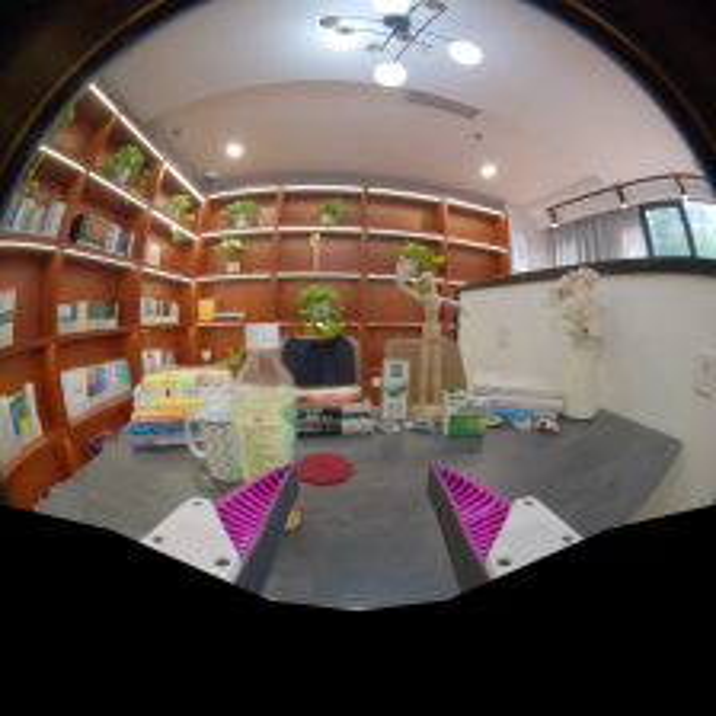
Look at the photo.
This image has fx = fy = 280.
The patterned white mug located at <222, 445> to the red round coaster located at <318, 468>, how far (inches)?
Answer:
5.7
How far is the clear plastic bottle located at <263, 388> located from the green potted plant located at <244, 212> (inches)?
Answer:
100.7
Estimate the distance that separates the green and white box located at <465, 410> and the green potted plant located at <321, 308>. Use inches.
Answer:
79.5
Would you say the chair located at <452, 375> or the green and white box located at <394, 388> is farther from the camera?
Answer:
chair
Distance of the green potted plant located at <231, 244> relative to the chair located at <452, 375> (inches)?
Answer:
84.5
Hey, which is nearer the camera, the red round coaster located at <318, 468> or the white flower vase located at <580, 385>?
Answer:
red round coaster
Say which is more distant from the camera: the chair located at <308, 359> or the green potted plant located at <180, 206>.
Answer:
green potted plant
